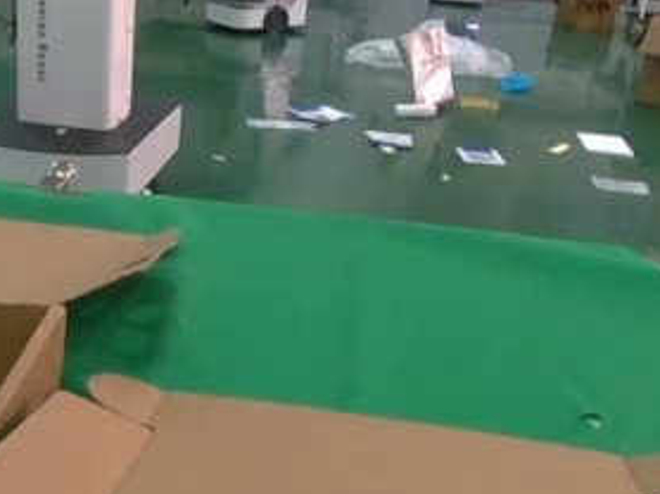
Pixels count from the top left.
measured depth of the point at [271, 36]:
5.51 metres
Euclidean the point at [271, 36]–the point at [352, 229]:
4.91 metres
range to the point at [473, 129]:
4.07 metres
